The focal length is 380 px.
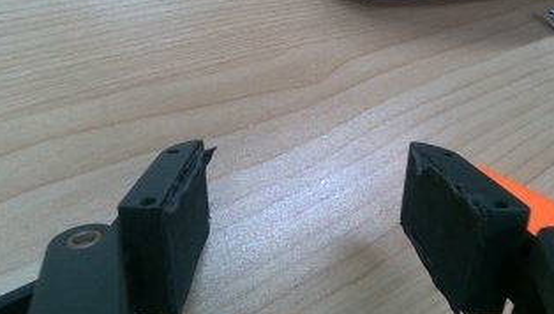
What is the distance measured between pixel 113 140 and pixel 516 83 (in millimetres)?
166

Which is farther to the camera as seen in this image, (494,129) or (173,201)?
(494,129)

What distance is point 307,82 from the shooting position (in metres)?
0.144

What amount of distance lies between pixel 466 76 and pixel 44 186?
0.162m

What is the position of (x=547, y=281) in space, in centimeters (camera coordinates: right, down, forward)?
(4.3, 2.0, 5.9)

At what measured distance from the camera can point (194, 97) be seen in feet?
0.425

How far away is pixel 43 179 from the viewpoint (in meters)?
0.105

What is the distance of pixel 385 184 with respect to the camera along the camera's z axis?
4.96 inches

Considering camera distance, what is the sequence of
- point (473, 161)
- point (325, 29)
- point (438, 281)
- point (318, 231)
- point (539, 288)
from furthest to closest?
point (325, 29) > point (473, 161) > point (318, 231) > point (438, 281) > point (539, 288)

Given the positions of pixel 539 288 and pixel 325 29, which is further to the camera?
pixel 325 29

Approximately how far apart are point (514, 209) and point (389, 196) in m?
0.057

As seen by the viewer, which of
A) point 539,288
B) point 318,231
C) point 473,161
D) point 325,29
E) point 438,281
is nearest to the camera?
point 539,288

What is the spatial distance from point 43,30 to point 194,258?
101 millimetres

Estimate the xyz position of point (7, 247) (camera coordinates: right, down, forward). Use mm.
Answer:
(-66, 22, 94)

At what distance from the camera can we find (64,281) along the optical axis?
5.7 centimetres

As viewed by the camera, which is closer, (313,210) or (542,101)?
(313,210)

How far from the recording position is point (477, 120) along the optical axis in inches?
5.93

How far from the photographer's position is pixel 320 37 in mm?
158

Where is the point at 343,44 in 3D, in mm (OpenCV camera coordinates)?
(27, -46, 159)

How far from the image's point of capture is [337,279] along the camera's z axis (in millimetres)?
105

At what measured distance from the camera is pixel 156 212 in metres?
0.066

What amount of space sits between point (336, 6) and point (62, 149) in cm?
12.5

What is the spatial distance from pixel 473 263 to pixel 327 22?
12.2 cm
